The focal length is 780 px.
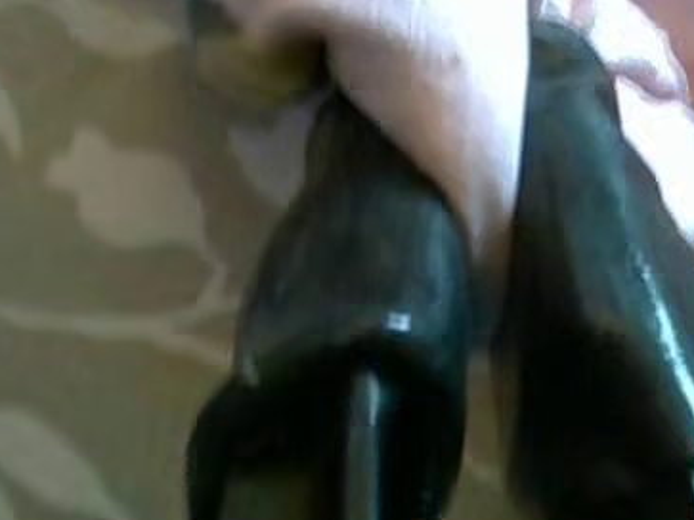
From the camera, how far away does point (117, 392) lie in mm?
149

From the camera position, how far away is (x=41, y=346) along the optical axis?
15.3 centimetres

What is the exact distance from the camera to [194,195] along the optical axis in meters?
0.156

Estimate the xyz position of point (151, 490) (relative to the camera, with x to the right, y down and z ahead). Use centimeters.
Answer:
(-3.5, 4.1, 14.7)

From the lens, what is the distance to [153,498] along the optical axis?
147mm

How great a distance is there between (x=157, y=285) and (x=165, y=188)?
0.020 m

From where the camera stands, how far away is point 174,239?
6.03 inches

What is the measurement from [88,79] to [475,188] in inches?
5.25

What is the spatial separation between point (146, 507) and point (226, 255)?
47 millimetres

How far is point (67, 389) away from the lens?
0.151 metres

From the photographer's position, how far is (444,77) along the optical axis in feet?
0.191

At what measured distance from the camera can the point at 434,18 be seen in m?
0.059

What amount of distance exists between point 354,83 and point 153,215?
0.331 feet

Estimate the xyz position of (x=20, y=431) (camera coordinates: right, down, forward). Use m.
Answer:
(-0.060, 0.031, 0.152)

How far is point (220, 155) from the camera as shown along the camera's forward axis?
0.519ft

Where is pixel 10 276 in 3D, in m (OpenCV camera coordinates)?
(-0.065, 0.003, 0.156)
